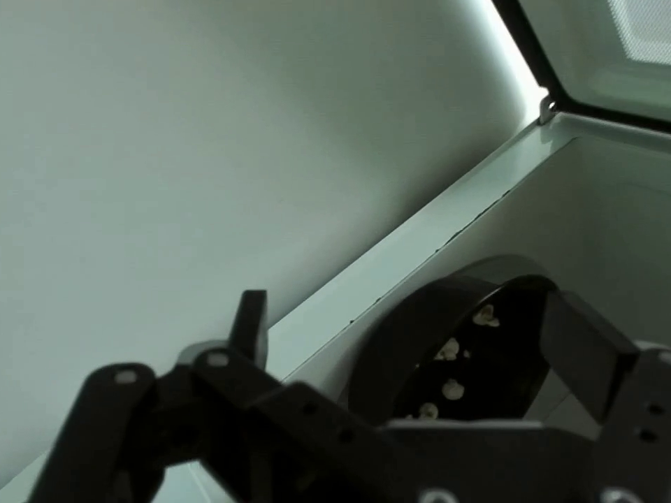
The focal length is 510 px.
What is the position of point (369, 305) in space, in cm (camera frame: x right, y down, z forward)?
(2.2, 3.6, 34.0)

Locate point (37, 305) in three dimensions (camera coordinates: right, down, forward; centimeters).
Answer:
(-15.3, 2.8, 25.5)

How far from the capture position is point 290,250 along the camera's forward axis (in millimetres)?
347

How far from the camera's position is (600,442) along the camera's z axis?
8.3cm

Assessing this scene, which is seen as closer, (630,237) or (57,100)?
(57,100)

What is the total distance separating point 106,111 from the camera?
0.24m

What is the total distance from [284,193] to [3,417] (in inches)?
7.98

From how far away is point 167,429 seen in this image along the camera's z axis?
4.31 inches

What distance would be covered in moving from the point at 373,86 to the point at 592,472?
0.29 meters

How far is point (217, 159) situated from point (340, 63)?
0.10 metres

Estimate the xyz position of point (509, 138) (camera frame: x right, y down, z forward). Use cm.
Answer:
(14.7, -9.6, 44.5)

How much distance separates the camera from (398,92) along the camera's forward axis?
34.7 cm

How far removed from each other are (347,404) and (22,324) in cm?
21.3

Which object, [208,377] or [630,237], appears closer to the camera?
[208,377]

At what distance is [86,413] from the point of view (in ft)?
0.31

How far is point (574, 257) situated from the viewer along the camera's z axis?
48.1 cm

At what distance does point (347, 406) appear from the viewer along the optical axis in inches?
14.31

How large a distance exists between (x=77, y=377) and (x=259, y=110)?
18.5 centimetres

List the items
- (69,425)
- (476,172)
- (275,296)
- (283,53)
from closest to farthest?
(69,425), (283,53), (275,296), (476,172)

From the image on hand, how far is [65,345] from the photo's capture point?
273 mm

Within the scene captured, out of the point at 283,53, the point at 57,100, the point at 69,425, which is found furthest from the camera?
the point at 283,53

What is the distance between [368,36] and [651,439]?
0.28 metres

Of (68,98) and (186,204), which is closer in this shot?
(68,98)
